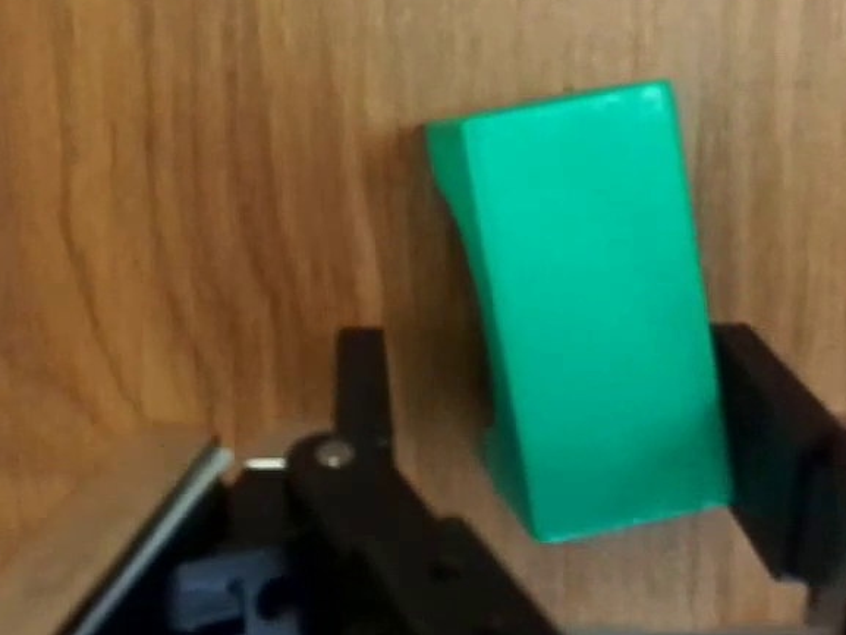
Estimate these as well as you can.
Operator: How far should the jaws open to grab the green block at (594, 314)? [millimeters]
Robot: I'd say 33 millimeters.
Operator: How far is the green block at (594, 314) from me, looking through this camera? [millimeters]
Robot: The depth is 157 millimeters.
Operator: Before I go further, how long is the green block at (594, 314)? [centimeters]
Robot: I make the green block at (594, 314) about 6.4 centimeters.
